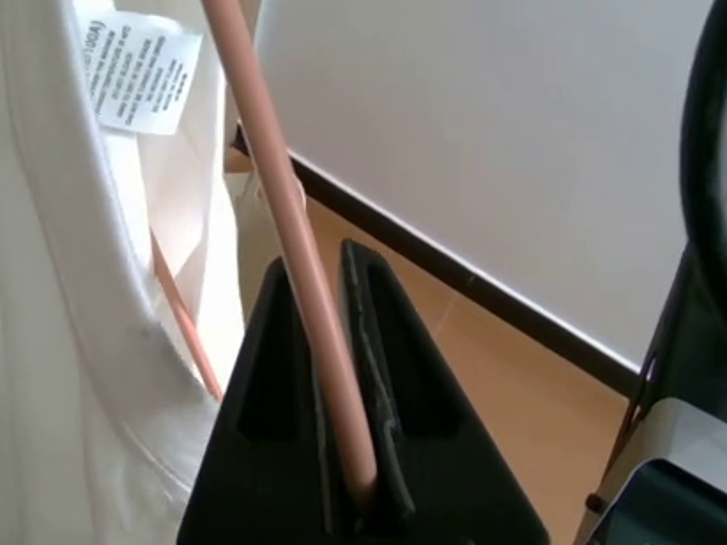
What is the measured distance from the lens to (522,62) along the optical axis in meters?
1.149

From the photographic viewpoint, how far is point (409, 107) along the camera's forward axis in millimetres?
1313

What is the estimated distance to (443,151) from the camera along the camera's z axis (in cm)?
134.4

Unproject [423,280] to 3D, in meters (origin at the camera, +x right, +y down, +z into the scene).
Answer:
(0.157, 0.022, 1.591)

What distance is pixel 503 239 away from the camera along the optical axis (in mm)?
1412

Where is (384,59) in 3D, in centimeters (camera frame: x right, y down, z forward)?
(4.1, -46.1, 127.1)

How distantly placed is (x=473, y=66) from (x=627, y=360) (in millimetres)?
775

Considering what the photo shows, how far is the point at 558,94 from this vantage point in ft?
3.788

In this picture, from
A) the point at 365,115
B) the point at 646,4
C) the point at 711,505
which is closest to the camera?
the point at 711,505

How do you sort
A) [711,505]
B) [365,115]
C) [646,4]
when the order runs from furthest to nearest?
[365,115] > [646,4] > [711,505]

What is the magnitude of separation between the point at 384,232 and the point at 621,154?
59.3 centimetres

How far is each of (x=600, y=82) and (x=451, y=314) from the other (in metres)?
0.660

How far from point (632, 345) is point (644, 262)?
0.778 ft

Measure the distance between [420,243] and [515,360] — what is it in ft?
1.246

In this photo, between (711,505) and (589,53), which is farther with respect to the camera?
(589,53)

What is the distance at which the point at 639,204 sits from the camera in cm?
120.9

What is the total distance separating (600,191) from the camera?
123.0 cm

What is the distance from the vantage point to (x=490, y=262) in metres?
1.467

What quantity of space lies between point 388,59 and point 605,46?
0.422 m

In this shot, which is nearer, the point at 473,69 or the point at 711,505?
the point at 711,505

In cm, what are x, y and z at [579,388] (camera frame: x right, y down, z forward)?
(52.6, 28.8, 148.9)

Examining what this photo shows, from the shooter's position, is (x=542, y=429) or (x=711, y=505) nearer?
(x=711, y=505)

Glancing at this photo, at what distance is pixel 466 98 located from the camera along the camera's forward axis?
48.91 inches
